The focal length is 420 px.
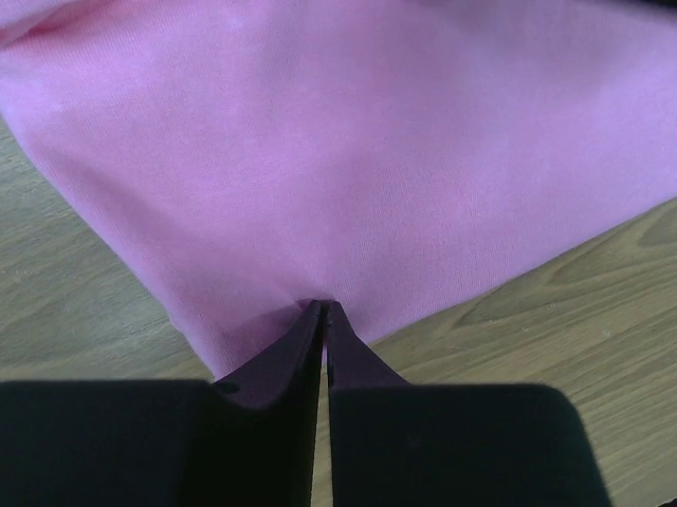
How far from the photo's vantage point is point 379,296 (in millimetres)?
152

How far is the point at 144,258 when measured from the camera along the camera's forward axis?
12.8 cm

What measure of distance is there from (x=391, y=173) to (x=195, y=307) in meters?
0.079

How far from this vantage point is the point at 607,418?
0.213 m

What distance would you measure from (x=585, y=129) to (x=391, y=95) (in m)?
0.073

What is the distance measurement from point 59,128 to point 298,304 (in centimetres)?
8.8

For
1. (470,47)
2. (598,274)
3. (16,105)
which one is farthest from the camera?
(598,274)

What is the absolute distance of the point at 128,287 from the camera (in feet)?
0.453

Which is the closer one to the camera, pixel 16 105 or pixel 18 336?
pixel 16 105

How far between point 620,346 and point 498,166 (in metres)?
0.122

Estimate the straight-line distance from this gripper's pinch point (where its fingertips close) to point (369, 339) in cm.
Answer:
2.3

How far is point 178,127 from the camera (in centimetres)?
11.8

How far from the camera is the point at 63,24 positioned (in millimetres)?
102

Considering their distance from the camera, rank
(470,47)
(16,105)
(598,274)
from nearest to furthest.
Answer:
(16,105), (470,47), (598,274)

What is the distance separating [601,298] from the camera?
185mm

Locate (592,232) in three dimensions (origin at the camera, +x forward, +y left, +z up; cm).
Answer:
(16.5, -10.1, 1.0)

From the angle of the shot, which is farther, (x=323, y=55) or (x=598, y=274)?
(x=598, y=274)

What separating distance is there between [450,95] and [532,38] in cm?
3.2

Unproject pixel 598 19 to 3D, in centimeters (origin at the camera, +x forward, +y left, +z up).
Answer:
(13.2, -8.3, 7.7)

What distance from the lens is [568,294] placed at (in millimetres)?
180

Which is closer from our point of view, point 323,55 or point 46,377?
point 323,55

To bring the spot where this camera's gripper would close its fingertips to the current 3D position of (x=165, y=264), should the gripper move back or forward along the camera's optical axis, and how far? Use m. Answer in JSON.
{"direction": "back", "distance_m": 0.020}

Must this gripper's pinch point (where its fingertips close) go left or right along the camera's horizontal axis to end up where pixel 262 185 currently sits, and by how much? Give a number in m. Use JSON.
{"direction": "left", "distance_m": 0.018}

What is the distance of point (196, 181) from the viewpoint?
0.125 m

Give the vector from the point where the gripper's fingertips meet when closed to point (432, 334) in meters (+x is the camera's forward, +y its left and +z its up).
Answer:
(0.022, -0.044, -0.013)

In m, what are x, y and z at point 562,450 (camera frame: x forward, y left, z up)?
(0.031, -0.016, -0.014)

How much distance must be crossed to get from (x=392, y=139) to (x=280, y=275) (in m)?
0.058
